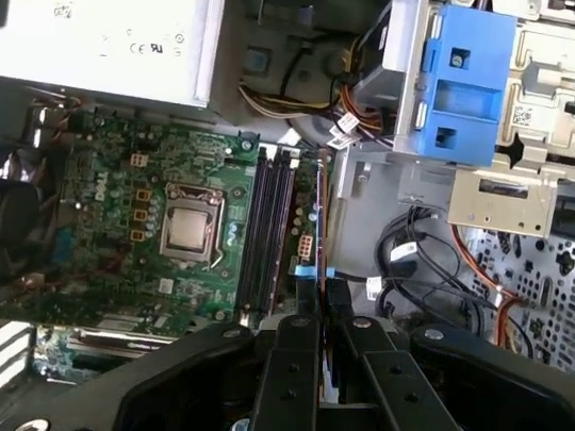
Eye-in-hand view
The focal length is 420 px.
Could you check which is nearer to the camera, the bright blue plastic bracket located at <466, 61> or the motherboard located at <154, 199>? The bright blue plastic bracket, it seems.
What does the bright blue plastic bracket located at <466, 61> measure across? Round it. Probably around 0.04 m.
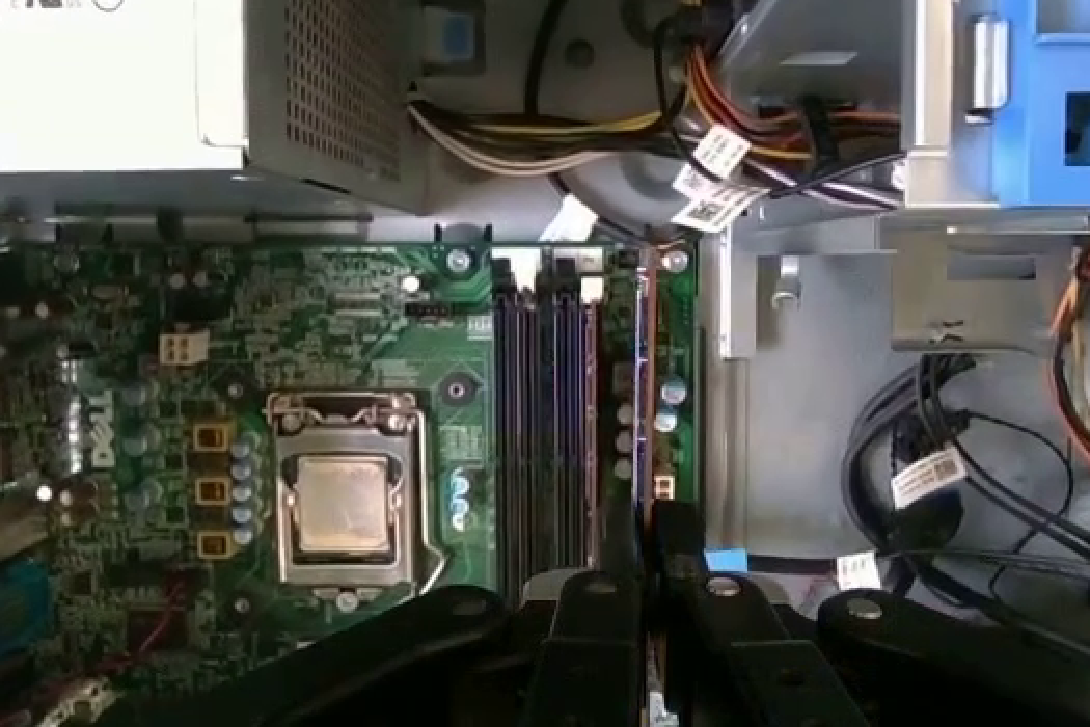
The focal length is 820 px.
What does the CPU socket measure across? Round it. Probably around 0.05 m.
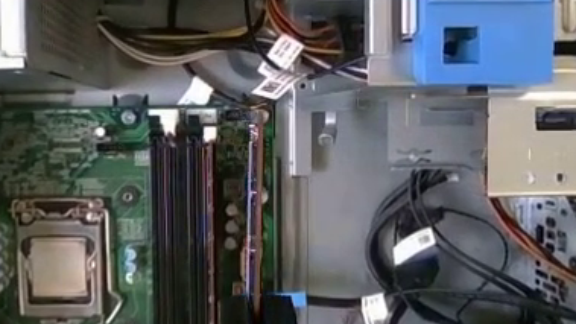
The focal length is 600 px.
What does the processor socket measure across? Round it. Probably around 0.05 m.
